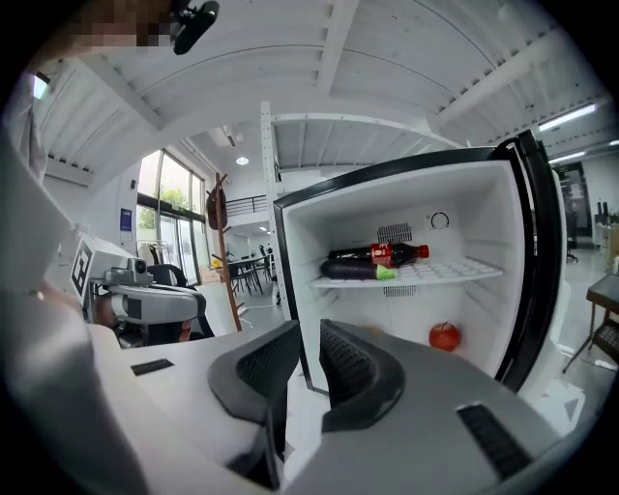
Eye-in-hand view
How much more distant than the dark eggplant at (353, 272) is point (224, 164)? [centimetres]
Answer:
Depth difference is 457 centimetres.
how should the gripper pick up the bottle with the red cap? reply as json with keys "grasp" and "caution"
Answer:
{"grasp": "close the jaws around the middle of the bottle's body", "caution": "lift it gently so it doesn't roll or knock what's next to it off the shelf"}
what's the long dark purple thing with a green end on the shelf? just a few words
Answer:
an eggplant
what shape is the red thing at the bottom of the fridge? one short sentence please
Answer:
it's round, like a ball.
